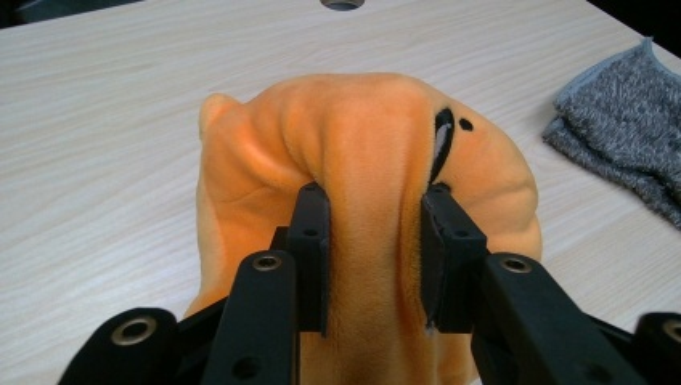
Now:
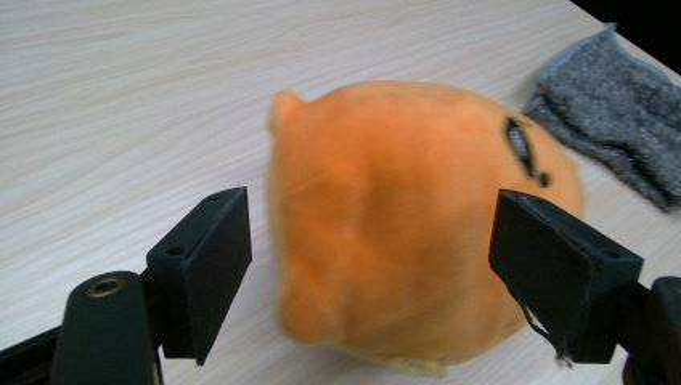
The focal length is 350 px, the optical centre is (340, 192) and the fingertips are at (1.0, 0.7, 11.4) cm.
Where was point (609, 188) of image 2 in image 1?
[636, 218]
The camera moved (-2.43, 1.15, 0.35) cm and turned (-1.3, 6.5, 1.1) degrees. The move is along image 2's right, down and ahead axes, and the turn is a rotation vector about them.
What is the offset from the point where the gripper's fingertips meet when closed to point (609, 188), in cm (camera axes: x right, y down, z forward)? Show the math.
Match in image 1: (636, 218)
Lens distortion: small
Corrected for the turn = (636, 218) rotated by (1.3, -6.5, -1.1) degrees = (574, 203)
Disparity in x = 574 - 609 = -35 px
Pixels from centre = 574 - 340 = 234 px
Depth = (focal length × move right - pixels from centre × move ahead) / disparity = (350 × (-2.43) - 234 × 0.35) / (-35) = (-850.5 - 81.9) / (-35) = -932.4 / (-35) = 26.6 cm
Right of the camera ≈ 20.7 cm
Down from the camera ≈ -0.3 cm
Offset = (right, down, depth) - fingertips = (20.7, -0.3, 26.6) - (1.0, 0.7, 11.4) = (19.7, -1.0, 15.2) cm
Would the fingertips close on that exact spot? no
